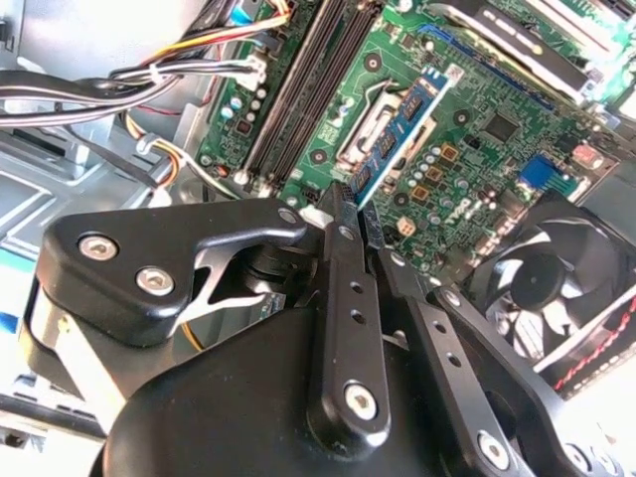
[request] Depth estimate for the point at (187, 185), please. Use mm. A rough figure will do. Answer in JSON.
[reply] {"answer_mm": 321}
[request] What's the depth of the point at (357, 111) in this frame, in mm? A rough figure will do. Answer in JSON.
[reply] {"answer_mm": 279}
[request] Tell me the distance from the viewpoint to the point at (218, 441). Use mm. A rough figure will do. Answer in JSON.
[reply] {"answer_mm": 56}
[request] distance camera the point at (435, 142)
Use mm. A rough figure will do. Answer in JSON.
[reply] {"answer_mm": 289}
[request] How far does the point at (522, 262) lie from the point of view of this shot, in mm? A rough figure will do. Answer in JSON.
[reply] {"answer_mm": 249}
